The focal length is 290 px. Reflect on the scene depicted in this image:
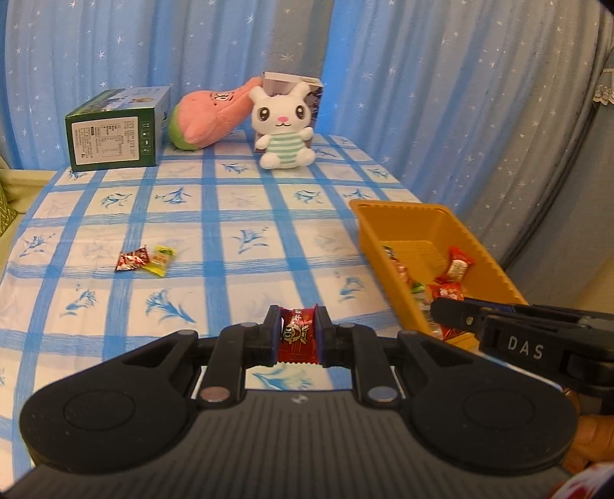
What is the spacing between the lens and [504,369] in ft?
0.192

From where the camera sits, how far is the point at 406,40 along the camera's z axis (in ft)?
2.167

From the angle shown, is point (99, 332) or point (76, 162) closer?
point (99, 332)

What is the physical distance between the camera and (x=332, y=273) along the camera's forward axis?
40.2 cm

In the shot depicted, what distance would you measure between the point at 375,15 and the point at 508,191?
929mm

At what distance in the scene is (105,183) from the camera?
456mm

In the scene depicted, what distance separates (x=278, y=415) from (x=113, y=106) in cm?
61.7

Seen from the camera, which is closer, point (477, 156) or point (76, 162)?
point (76, 162)

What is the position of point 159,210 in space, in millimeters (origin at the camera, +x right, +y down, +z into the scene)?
(-228, -52, 427)

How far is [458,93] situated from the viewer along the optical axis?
771mm

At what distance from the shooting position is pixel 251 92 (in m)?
0.561

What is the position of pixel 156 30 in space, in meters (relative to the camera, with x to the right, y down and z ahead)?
(-0.445, -0.661, 0.625)

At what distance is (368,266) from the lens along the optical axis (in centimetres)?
42.6

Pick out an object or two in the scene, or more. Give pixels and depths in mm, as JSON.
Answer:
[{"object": "white rabbit plush", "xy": [283, 126], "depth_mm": 551}, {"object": "pale box", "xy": [293, 82], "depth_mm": 562}, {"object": "red wrapper", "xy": [131, 260], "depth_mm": 327}, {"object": "checked tablecloth", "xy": [245, 200], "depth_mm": 492}, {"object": "pink plush", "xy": [210, 111], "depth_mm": 566}, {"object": "green box", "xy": [114, 131], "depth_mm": 454}]

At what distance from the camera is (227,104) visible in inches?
23.04

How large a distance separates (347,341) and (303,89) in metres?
0.589

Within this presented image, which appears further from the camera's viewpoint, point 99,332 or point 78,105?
point 78,105

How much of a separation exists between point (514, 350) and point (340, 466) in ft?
0.361
